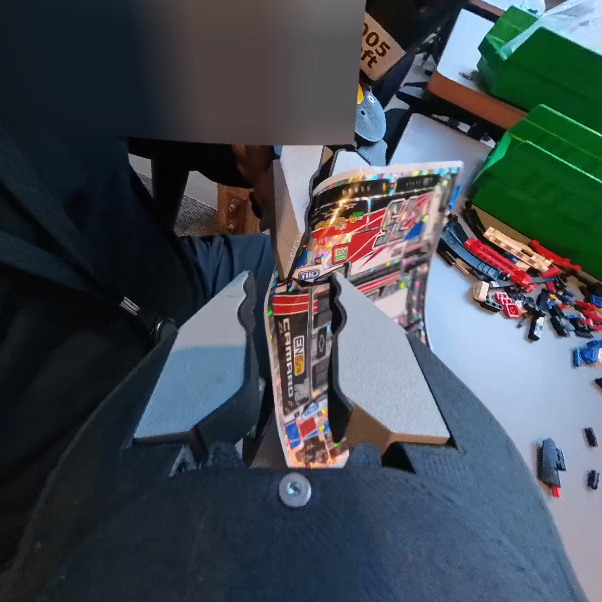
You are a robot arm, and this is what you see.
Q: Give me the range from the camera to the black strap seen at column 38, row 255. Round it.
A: Approximately 6 inches
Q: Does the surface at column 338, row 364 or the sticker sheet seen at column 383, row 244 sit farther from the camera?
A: The sticker sheet seen at column 383, row 244
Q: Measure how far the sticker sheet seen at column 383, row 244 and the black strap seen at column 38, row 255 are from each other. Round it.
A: Approximately 8 inches
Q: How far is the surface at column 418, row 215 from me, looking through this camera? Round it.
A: Approximately 7 inches
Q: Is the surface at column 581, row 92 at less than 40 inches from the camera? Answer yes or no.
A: Yes
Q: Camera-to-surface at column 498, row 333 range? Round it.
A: Approximately 12 inches
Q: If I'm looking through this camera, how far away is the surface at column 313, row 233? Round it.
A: Approximately 6 inches
